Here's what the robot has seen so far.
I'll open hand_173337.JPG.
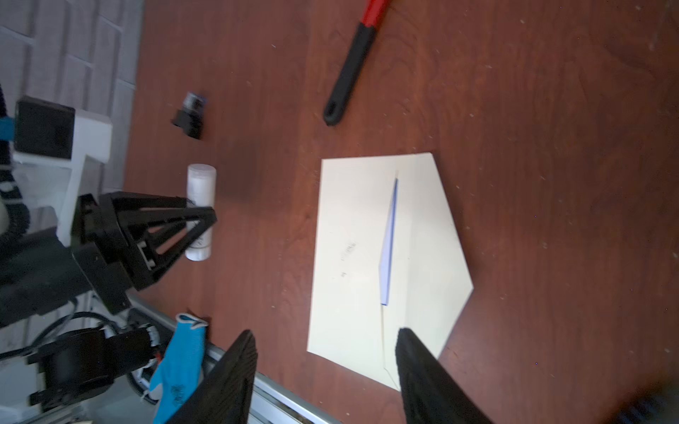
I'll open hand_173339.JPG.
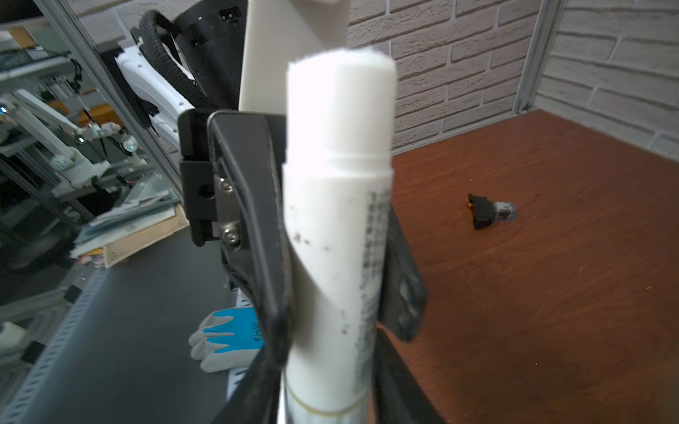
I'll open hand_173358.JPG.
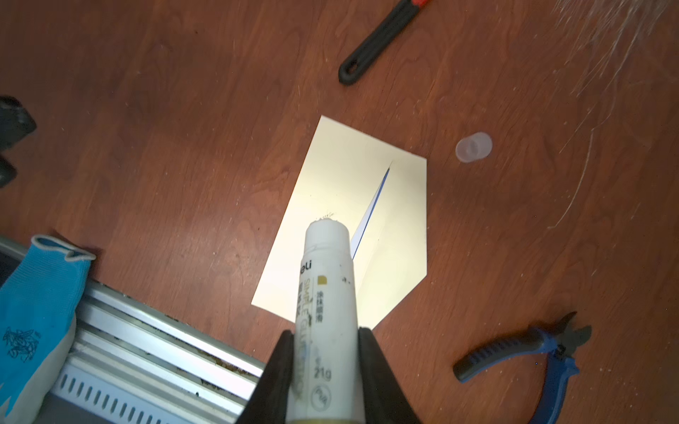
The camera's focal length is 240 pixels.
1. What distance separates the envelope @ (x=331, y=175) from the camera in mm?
274mm
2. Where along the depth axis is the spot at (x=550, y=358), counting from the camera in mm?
268mm
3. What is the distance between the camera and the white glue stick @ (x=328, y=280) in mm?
97mm
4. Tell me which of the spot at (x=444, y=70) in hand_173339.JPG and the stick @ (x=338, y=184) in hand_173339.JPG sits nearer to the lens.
the stick @ (x=338, y=184) in hand_173339.JPG
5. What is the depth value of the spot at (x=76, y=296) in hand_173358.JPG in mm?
268mm
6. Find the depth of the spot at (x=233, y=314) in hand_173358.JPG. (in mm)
284mm
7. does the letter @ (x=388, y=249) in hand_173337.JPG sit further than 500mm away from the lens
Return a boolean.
false
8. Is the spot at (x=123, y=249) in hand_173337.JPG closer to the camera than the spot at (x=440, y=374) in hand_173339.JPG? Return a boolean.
true
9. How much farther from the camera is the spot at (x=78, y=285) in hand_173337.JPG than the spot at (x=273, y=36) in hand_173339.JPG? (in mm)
89mm
